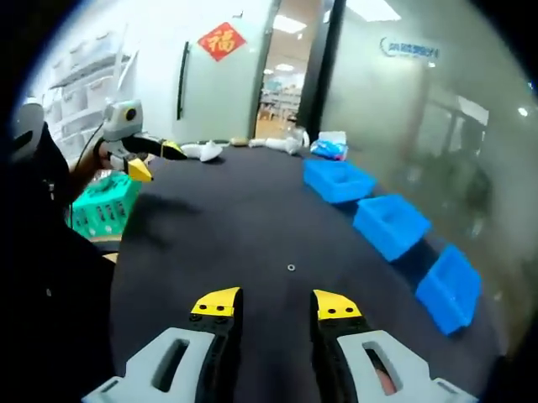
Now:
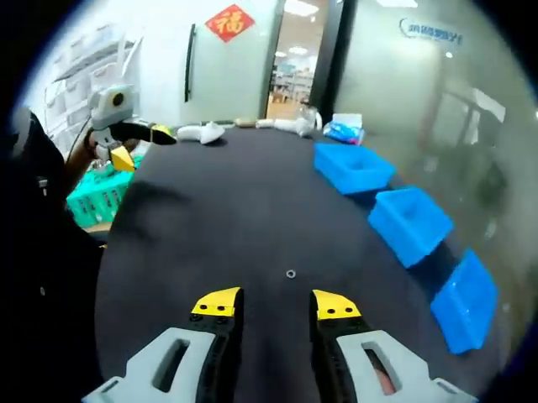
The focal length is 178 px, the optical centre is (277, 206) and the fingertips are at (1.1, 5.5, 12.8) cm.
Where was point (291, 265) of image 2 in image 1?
[289, 262]
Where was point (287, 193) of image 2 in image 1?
[282, 204]
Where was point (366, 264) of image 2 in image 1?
[355, 261]
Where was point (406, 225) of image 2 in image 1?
[387, 227]
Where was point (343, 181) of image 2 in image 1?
[329, 193]
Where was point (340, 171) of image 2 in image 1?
[327, 184]
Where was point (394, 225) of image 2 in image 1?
[376, 227]
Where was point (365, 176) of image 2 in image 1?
[349, 188]
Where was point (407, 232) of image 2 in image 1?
[388, 232]
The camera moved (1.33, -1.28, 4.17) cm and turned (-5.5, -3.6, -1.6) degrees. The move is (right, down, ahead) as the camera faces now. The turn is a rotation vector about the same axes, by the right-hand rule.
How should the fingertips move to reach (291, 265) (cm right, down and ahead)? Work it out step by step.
In image 1: (289, 262)
Lens distortion: small
With the camera's turn undone = (289, 262) rotated by (5.5, 3.6, 1.6) degrees = (299, 244)
Shift in y = 244 − 265 = -21 px
Pixels from centre = 244 − 206 = 38 px
Depth = (focal length × move down − pixels from centre × move ahead) ÷ shift = (178 × (-1.28) − 38 × 4.17) ÷ (-21) = (-227.84 − 158.46) ÷ (-21) = -386.3 ÷ (-21) = 18.4 cm
Right of the camera ≈ 1.5 cm
Down from the camera ≈ 6.3 cm
From the fingertips = (right, down, depth) − fingertips = (1.5, 6.3, 18.4) − (1.1, 5.5, 12.8) = (0.4, 0.8, 5.6) cm
Between the fingers? no
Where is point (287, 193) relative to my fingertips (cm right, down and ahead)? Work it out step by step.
In image 1: (282, 204)
Lens distortion: small
With the camera's turn undone = (282, 204) rotated by (5.5, 3.6, 1.6) degrees = (294, 187)
Shift in x = 294 − 287 = 7 px, too small to triangulate
Depth ≈ 29.1 cm
Right of the camera = (x − centre x) × depth ÷ focal length = (287 − 277) × 29.1 ÷ 178 = 1.6 cm
Down from the camera = (y − centre y) × depth ÷ focal length = (193 − 206) × 29.1 ÷ 178 = -2.1 cm
From the fingertips = (right, down, depth) − fingertips = (1.6, -2.1, 29.1) − (1.1, 5.5, 12.8) = (0.5, -7.6, 16.3) cm
Between the fingers? no
